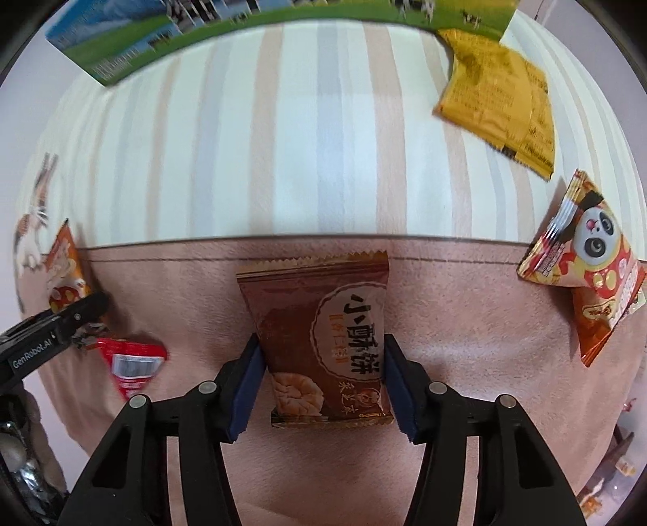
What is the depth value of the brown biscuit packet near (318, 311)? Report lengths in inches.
3.6 in
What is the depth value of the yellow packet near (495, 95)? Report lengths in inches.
3.6 in
